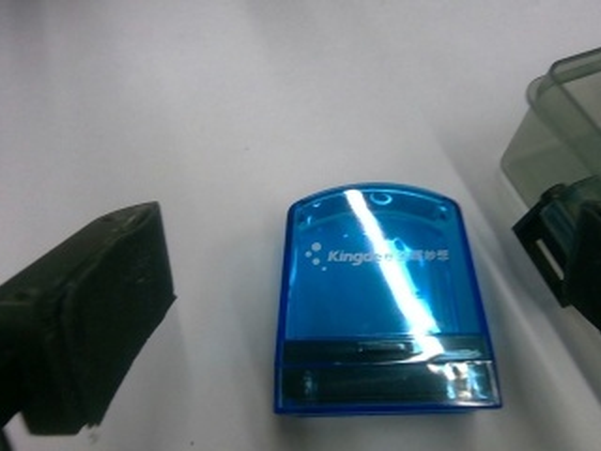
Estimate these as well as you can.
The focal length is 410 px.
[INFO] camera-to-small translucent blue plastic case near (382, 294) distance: 96 millimetres
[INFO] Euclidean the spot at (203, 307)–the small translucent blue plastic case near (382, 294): 53 millimetres
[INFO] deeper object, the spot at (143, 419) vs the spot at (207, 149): the spot at (207, 149)
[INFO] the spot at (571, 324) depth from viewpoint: 107 millimetres
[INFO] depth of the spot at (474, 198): 127 millimetres
